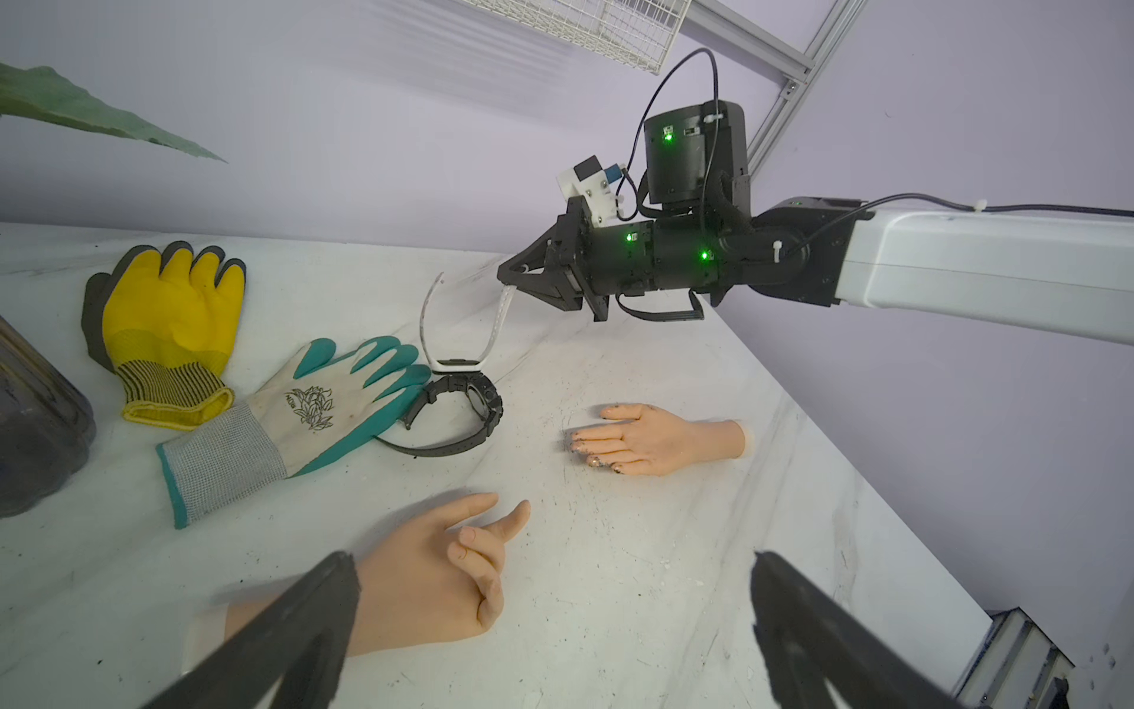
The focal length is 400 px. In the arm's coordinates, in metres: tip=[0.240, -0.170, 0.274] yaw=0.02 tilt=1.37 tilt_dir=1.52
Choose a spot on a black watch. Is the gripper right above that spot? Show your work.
Black watch: at (489, 402)
Going straight down, the gripper lands: below the image
Error right in the image ≈ 0.001 m
Error up in the image ≈ 0.237 m
Image right, in the arm's axes = (cos(yaw), sin(yaw)) = (cos(0.02), sin(0.02)) = (1.000, 0.020)
Image up, in the arm's axes = (-sin(yaw), cos(yaw)) = (-0.020, 1.000)
Move = error right × image right + error up × image up = 0.001 × (1.000, 0.020) + 0.237 × (-0.020, 1.000) = (-0.004, 0.237) m
New position = tip + move = (0.240, -0.170) + (-0.004, 0.237) = (0.236, 0.067) m
Length of the move = √((-0.004)² + 0.237²) = 0.237 m
Lined up (within 0.02 m)? 0.237 ≥ 0.02, so no
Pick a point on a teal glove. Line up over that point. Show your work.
Teal glove: at (319, 412)
Going straight down, the gripper lands: below the image
Error right in the image ≈ -0.146 m
Error up in the image ≈ 0.205 m
Image right, in the arm's axes = (cos(yaw), sin(yaw)) = (cos(0.02), sin(0.02)) = (1.000, 0.020)
Image up, in the arm's axes = (-sin(yaw), cos(yaw)) = (-0.020, 1.000)
Move = error right × image right + error up × image up = -0.146 × (1.000, 0.020) + 0.205 × (-0.020, 1.000) = (-0.150, 0.202) m
New position = tip + move = (0.240, -0.170) + (-0.150, 0.202) = (0.090, 0.032) m
Length of the move = √((-0.150)² + 0.202²) = 0.252 m
Lined up before the move (within 0.02 m)? 0.252 ≥ 0.02, so no
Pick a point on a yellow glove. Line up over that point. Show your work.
Yellow glove: at (165, 325)
Going straight down, the gripper lands: below the image
Error right in the image ≈ -0.295 m
Error up in the image ≈ 0.249 m
Image right, in the arm's axes = (cos(yaw), sin(yaw)) = (cos(0.02), sin(0.02)) = (1.000, 0.020)
Image up, in the arm's axes = (-sin(yaw), cos(yaw)) = (-0.020, 1.000)
Move = error right × image right + error up × image up = -0.295 × (1.000, 0.020) + 0.249 × (-0.020, 1.000) = (-0.300, 0.243) m
New position = tip + move = (0.240, -0.170) + (-0.300, 0.243) = (-0.060, 0.073) m
Length of the move = √((-0.300)² + 0.243²) = 0.386 m
Lined up before the move (within 0.02 m)? 0.386 ≥ 0.02, so no
